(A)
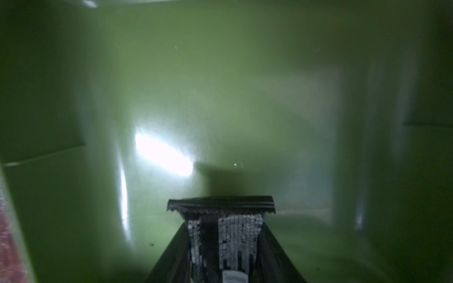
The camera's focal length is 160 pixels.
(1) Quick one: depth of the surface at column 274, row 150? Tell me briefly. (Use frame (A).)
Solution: 103mm from the camera.
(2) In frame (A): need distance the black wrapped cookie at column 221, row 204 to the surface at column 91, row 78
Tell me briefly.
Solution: Close to 100mm.
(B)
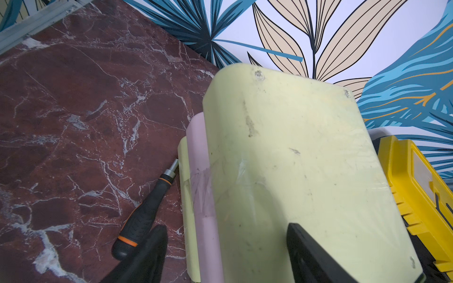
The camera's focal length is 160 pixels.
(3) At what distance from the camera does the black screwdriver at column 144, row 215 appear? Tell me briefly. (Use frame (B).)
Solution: The camera is 236mm from the black screwdriver at column 144, row 215.
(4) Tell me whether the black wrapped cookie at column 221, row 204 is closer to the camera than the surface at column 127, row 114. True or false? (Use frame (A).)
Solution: True
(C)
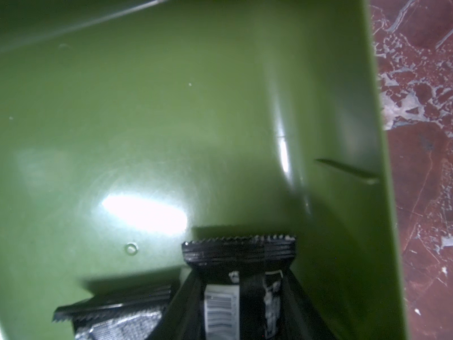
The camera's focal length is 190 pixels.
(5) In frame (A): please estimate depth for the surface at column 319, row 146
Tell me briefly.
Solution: That's 102mm.
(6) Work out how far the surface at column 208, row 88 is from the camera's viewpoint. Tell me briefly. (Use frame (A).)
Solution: Depth: 98mm.
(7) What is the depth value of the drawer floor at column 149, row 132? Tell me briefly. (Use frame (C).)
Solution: I'd estimate 93mm.
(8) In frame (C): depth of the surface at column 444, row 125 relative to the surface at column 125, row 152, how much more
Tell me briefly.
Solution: 55mm behind.
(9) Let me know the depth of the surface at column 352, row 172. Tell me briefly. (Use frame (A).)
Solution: About 103mm.
